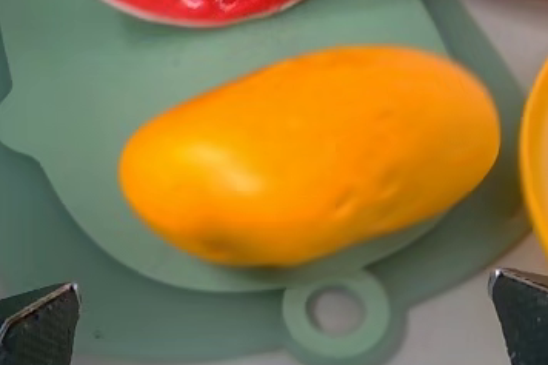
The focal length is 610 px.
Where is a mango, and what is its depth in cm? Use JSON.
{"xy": [313, 154], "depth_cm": 15.6}
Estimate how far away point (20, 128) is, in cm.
23.9
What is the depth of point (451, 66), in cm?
17.6
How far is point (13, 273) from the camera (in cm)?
21.3
